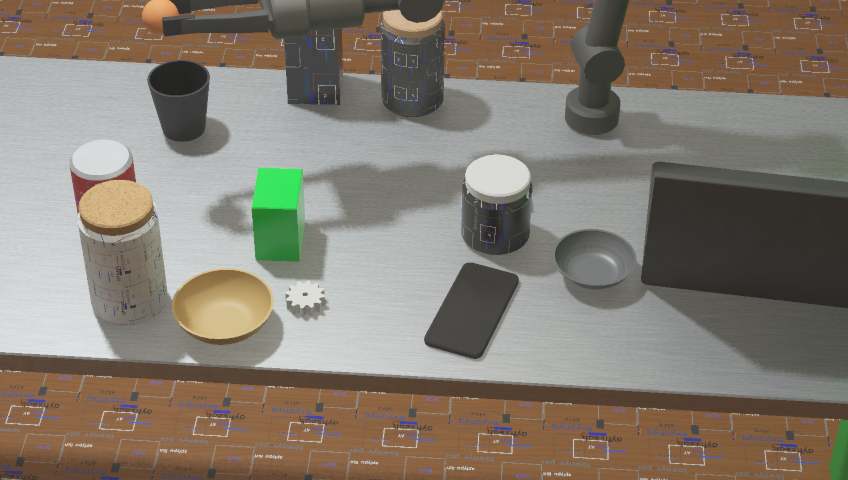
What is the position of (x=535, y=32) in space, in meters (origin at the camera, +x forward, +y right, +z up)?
(3.709, 0.240, 0.447)

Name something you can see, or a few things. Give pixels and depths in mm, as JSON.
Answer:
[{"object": "jar", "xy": [412, 64], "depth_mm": 2201}, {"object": "ball", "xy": [157, 14], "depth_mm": 1987}]

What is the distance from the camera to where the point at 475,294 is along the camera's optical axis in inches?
78.97

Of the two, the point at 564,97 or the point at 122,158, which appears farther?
the point at 564,97

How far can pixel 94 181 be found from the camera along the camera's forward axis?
6.571 ft

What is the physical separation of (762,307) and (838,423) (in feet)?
3.126

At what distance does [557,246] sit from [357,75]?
0.447 meters

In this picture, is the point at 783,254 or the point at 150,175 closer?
the point at 783,254

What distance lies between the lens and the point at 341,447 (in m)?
2.832

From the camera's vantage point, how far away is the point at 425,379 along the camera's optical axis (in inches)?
75.56

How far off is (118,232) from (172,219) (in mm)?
236

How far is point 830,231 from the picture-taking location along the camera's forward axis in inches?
74.45

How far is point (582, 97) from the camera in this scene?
7.294ft

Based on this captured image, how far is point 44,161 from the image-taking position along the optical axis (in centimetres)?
219.2

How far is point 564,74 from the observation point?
3.598 meters

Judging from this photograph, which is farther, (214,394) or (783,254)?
(214,394)

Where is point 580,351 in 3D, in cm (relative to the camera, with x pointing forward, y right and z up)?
(195.0, 17.7, -12.6)

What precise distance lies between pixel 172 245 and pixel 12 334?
22.5 centimetres
